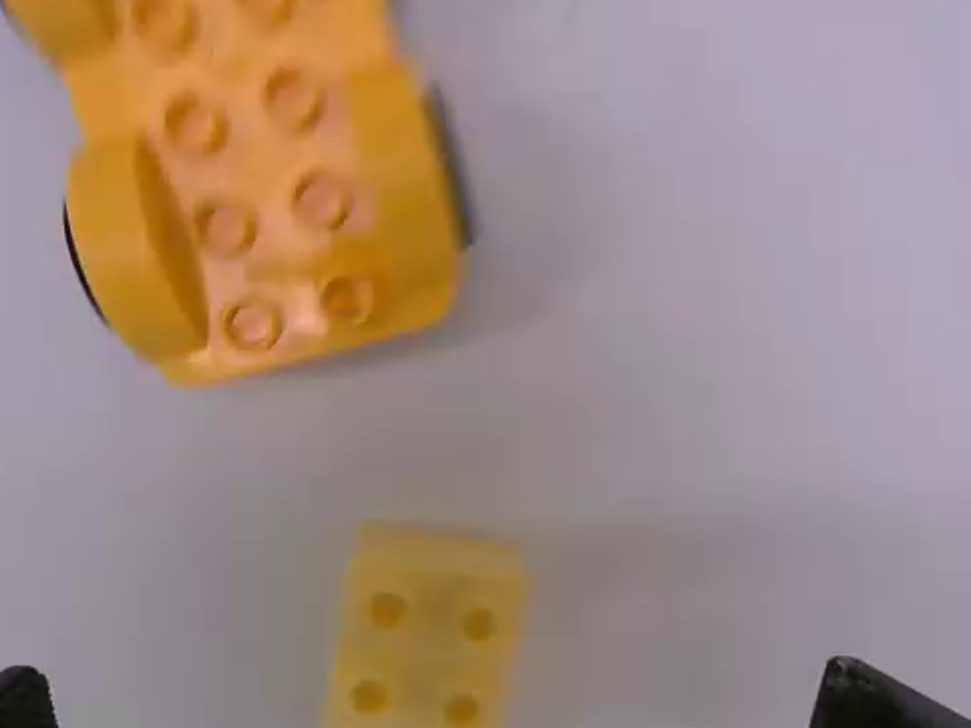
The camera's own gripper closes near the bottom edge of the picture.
Query: gap between jaw tips and the chassis? Answer in a sentence.
Result: The chassis is 82 mm away.
Query: How far should you strafe to line up with the block? Tell me briefly.
Result: Maybe 2 mm left.
Query: How far is the block from me, looking through this camera? Answer in a sentence.
Result: That's 144 mm.
